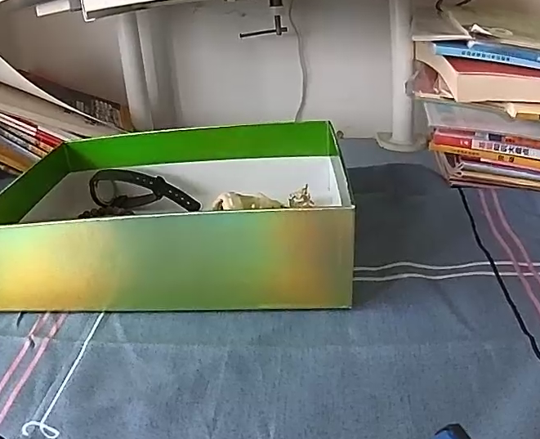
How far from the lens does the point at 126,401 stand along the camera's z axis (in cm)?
25.7

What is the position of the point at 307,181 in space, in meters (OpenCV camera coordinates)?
(0.036, -0.037, 0.484)

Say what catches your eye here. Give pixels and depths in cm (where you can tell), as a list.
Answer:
- shiny green box (166, 262): 31.4 cm
- thin black cable (533, 347)
- black watch-like band (137, 190)

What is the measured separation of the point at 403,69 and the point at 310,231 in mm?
383

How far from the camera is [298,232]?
0.995 feet

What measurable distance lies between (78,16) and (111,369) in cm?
58.5

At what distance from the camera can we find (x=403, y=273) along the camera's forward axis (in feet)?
1.190

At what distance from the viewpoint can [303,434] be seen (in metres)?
0.234

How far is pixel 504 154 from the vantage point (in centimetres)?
47.8

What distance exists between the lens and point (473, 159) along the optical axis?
0.499 m

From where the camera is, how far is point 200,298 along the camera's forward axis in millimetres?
326

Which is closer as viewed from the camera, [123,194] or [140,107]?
[123,194]

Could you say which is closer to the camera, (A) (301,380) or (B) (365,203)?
(A) (301,380)

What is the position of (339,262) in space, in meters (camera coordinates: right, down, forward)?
(0.043, 0.026, 0.312)

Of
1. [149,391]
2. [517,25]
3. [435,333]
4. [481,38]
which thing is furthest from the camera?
[517,25]

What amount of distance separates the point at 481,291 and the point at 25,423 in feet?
1.021

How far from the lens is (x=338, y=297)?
0.322 metres

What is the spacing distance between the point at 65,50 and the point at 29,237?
1.620 ft
